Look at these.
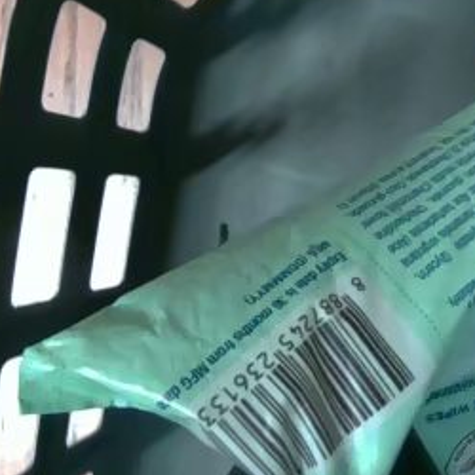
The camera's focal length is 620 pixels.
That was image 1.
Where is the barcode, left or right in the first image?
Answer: Right.
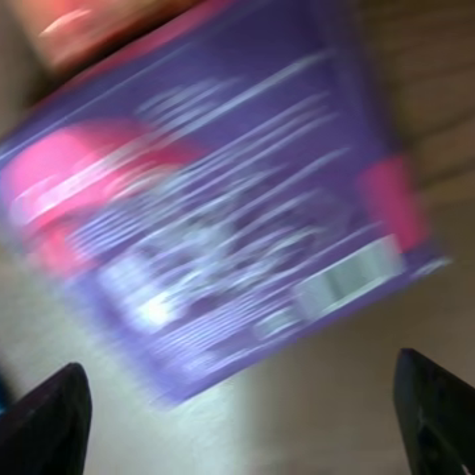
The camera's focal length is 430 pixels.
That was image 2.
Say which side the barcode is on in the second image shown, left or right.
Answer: Right.
